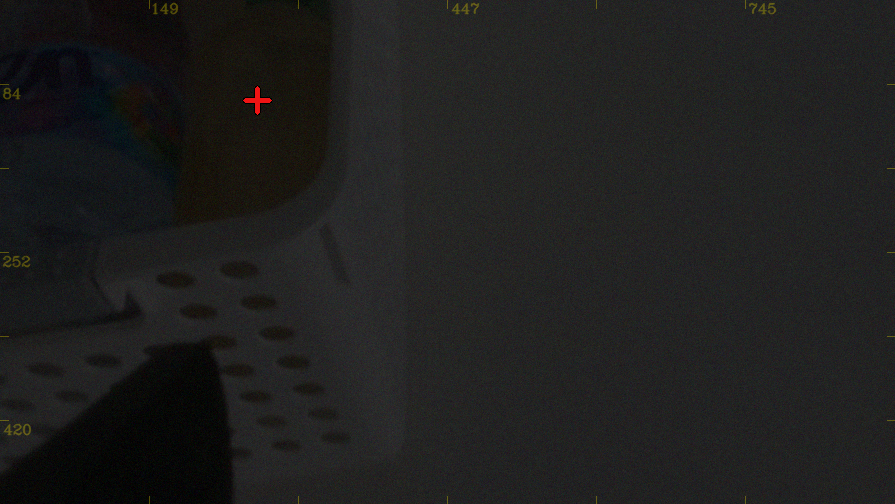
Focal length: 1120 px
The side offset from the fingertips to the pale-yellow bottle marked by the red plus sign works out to 10.6 cm left.
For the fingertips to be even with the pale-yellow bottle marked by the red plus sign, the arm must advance 27.8 cm.
